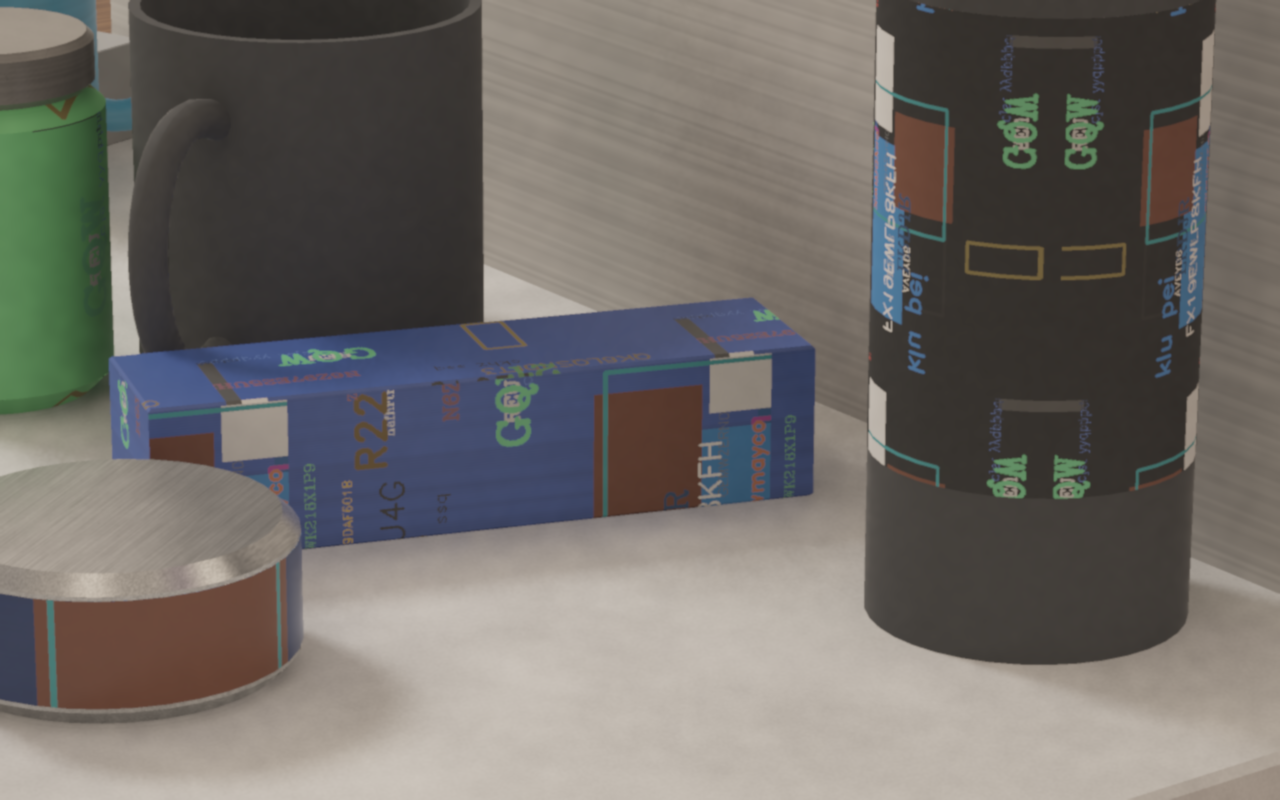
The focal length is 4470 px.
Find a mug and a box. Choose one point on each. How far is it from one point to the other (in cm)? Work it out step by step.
Mug: at (304, 169), depth ≈ 112.2 cm
Box: at (489, 418), depth ≈ 108.8 cm
Difference in the image plane ≈ 7.9 cm
Depth difference = 112.2 - 108.8 = 3.4 cm
Straight-line distance = sqrt(difference in the image plane^2 + depth difference^2) = sqrt(7.9^2 + 3.4^2) = 8.6 cm
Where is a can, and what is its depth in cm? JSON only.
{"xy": [143, 590], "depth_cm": 96.6}
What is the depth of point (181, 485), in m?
1.022
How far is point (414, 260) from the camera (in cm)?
114.1
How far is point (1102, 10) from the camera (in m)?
0.967
